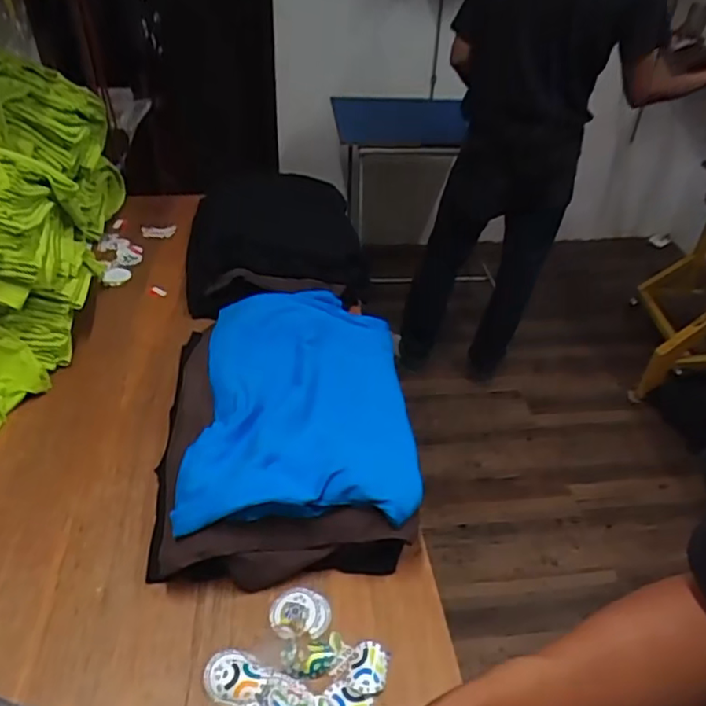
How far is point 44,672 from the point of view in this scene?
676mm

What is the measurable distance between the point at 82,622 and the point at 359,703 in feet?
1.094

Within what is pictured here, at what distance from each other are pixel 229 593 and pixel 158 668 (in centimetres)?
11.4

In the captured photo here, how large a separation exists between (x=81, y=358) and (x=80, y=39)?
32.35 inches

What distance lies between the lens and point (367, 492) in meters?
0.767

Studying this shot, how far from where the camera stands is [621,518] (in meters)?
1.931

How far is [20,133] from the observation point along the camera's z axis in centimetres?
117.1

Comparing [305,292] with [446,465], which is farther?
[446,465]

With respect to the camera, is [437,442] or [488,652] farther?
[437,442]

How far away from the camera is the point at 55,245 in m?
1.077

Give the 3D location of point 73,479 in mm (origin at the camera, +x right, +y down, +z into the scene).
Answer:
(-410, 185, 902)

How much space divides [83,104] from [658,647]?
1.324 metres

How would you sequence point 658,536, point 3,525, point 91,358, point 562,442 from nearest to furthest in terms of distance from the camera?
1. point 3,525
2. point 91,358
3. point 658,536
4. point 562,442

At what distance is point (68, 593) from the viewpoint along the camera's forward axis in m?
0.746

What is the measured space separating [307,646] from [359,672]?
6.7cm

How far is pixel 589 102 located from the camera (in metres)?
2.319

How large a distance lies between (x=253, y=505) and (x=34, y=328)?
55.9 centimetres

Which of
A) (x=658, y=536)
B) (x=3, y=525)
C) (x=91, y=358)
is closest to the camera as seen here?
(x=3, y=525)

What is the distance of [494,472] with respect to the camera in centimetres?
200.3

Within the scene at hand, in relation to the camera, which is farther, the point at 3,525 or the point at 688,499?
the point at 688,499

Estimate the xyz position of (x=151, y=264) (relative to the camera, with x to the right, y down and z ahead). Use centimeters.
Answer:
(-44.6, -19.6, 136.0)

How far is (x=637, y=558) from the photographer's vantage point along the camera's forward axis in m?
1.815

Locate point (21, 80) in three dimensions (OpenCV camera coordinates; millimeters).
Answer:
(-628, -516, 1165)
